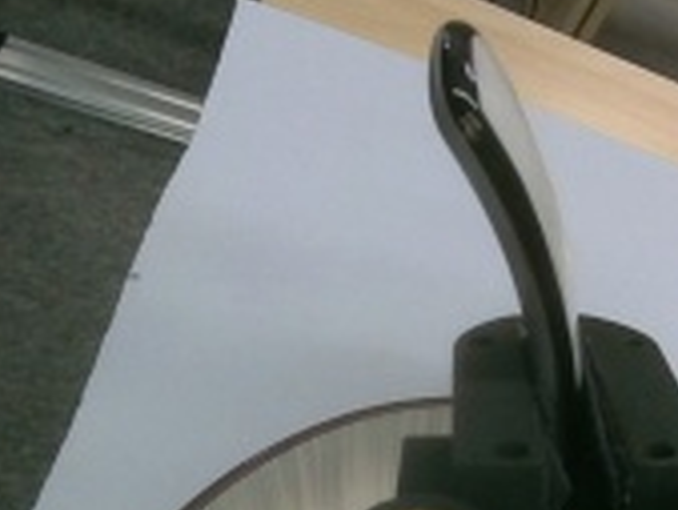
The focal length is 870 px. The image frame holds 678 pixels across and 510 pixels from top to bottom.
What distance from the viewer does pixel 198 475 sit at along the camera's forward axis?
7.59 inches

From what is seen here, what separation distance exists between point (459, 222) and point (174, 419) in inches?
4.28

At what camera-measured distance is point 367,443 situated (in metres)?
0.171

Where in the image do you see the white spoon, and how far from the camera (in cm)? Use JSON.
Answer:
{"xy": [511, 194], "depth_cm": 8.2}

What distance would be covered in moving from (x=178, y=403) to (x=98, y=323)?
84.8cm

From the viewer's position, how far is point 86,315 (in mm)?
1021

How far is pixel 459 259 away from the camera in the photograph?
255 millimetres

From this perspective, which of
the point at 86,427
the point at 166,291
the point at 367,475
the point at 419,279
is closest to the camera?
the point at 367,475

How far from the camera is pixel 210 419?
20.2cm

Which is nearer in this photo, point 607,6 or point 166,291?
point 166,291

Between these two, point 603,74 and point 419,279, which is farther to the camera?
point 603,74

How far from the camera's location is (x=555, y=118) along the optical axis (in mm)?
317

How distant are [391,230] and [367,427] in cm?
9.5

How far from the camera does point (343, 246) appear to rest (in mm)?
246

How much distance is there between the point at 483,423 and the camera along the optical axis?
0.082 m

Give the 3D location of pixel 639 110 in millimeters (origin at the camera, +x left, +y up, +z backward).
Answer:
(-136, 66, -386)

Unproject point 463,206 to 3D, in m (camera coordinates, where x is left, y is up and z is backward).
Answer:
(-0.039, 0.015, -0.271)

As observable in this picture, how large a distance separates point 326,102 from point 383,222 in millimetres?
50
